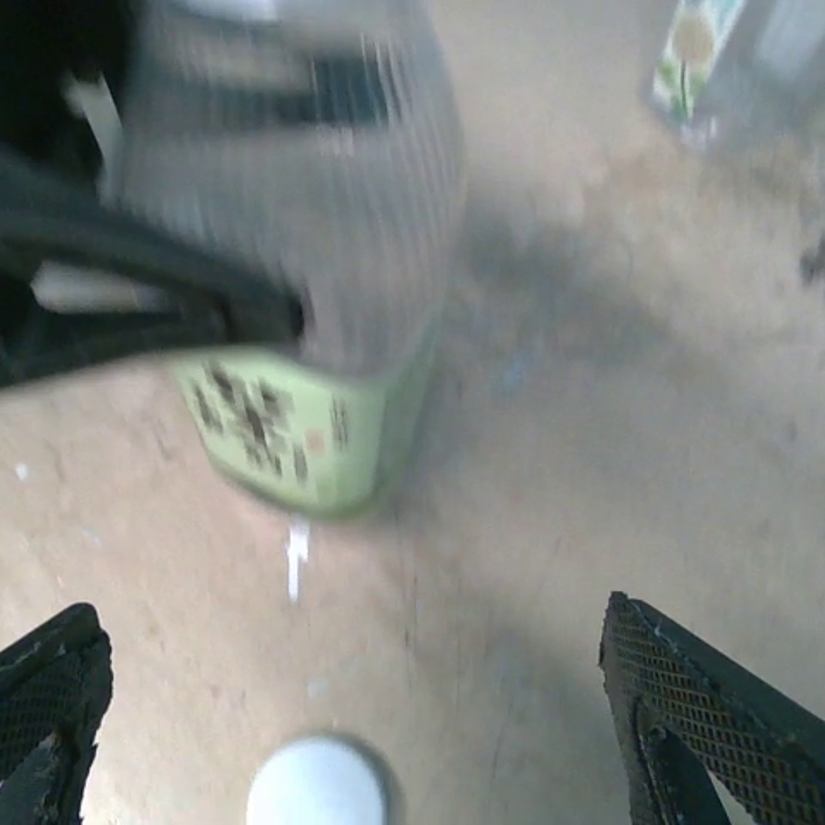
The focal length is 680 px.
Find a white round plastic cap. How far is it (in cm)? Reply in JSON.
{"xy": [318, 781], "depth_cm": 19.6}
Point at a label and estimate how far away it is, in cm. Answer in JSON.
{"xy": [681, 61], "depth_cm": 28.6}
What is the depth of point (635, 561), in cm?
22.3
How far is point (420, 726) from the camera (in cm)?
20.4
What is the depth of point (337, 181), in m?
0.114
